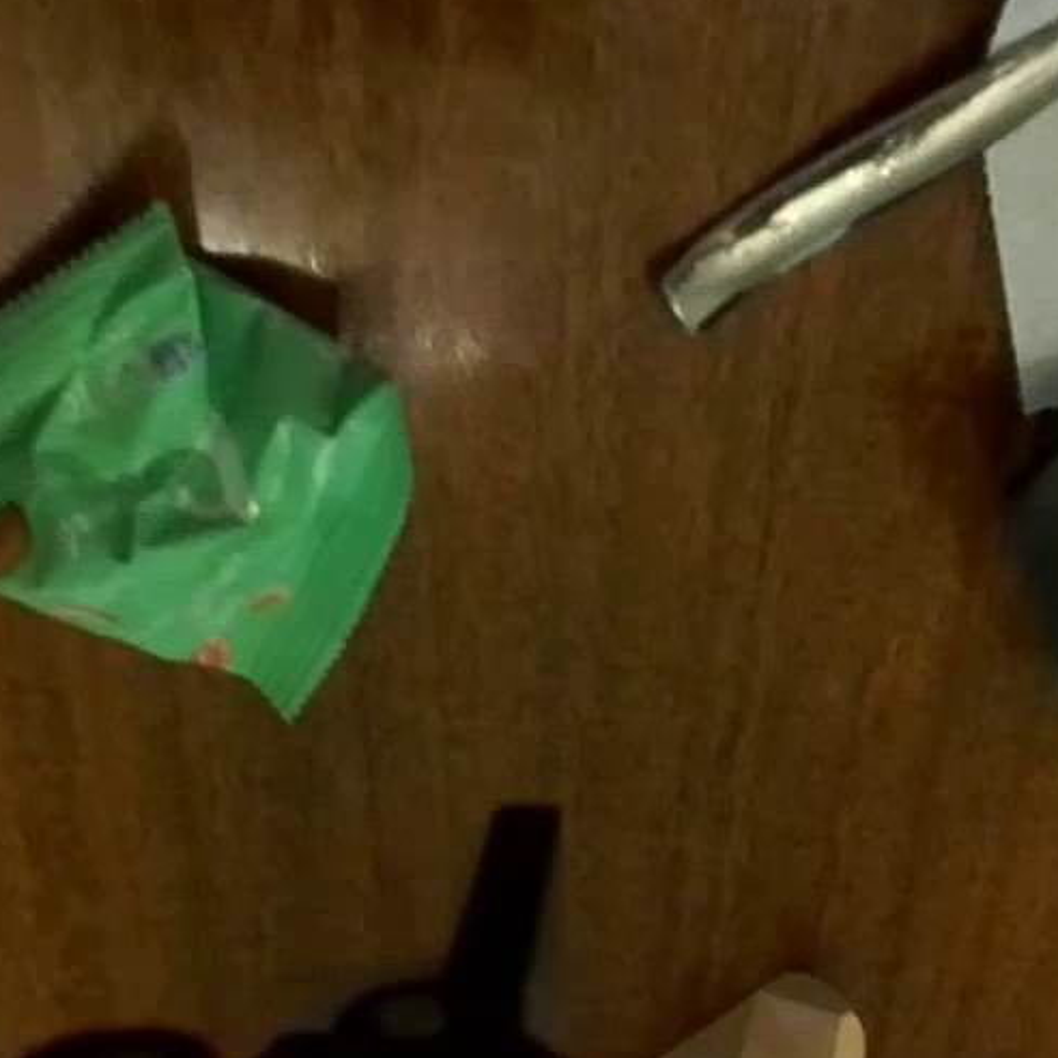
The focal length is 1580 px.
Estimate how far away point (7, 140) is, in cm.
26.2
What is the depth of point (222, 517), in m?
0.264
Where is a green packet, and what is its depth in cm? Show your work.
Pixel: (143, 418)
Edge pixels: (54, 616), (218, 278)
Apparent size = √((218 - 54)² + (616 - 278)²) = 376 px
Physical size ≈ 6.7 cm
Distance from the camera = focal length · physical size / apparent size = 1580 · 6.7 / 376 = 28.2 cm
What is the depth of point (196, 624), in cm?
29.3
